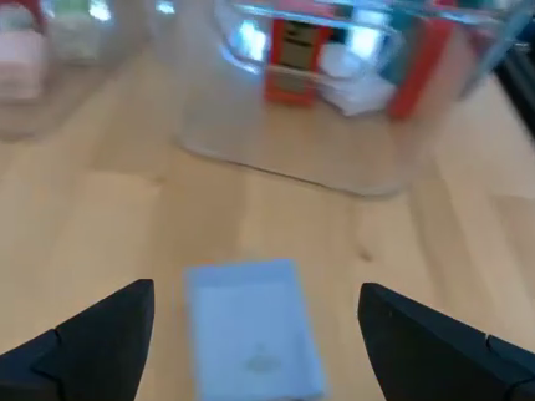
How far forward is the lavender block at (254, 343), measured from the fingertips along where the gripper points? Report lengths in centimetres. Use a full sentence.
Ignoring sideways offset, the lavender block at (254, 343) is ahead of the fingertips along the tool axis by 2.9cm.
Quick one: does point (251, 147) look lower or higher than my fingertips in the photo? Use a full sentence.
Point (251, 147) is higher in the photo.
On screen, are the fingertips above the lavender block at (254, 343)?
Yes.
